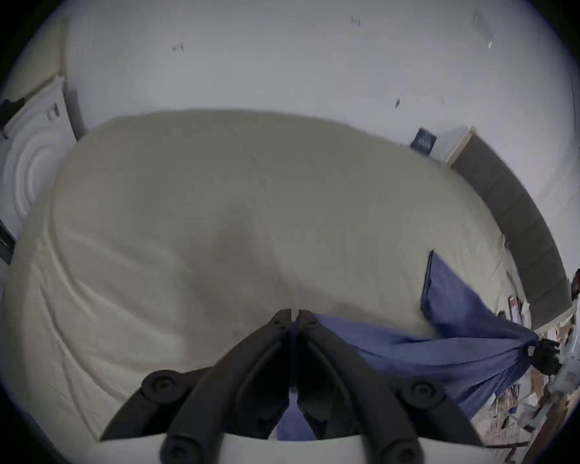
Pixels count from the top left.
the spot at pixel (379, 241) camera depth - 0.334 metres
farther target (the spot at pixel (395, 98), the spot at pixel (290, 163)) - The spot at pixel (395, 98)
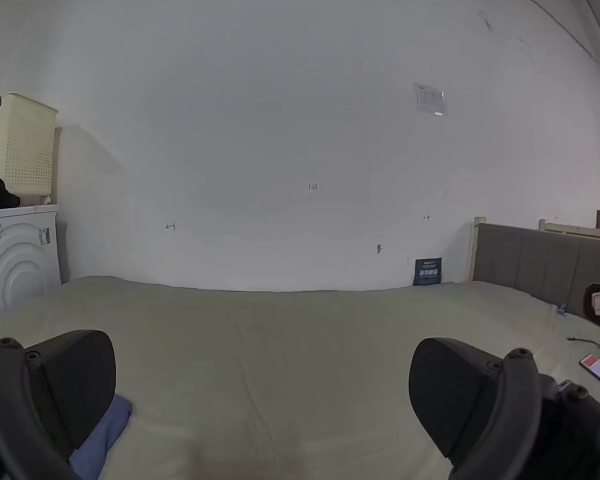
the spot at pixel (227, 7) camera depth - 0.951 metres
